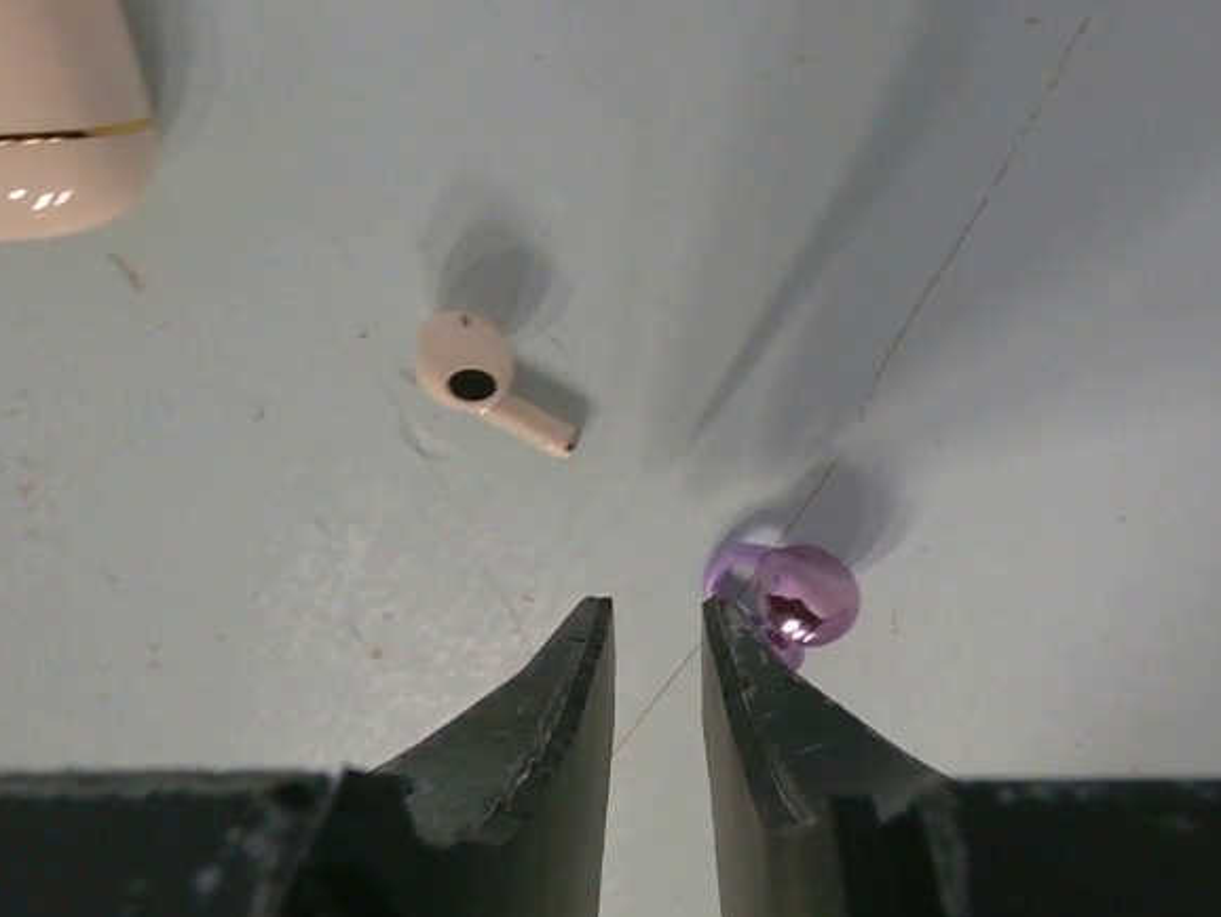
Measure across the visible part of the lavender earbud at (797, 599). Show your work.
True size ≈ 2.5 cm
Edges: (733, 543), (841, 637)
Apparent size = √((841 − 733)² + (637 − 543)²) = 143 px
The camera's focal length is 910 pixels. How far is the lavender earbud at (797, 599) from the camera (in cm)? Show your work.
Distance from the camera = focal length × true size ÷ apparent size = 910 × 2.5 ÷ 143 = 15.9 cm
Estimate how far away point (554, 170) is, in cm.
13.5
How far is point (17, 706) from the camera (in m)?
0.208
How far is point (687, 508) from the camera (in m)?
0.162
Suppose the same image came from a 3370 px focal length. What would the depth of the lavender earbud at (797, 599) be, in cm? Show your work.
Distance from the camera = focal length × true size ÷ apparent size = 3370 × 2.5 ÷ 143 = 58.9 cm
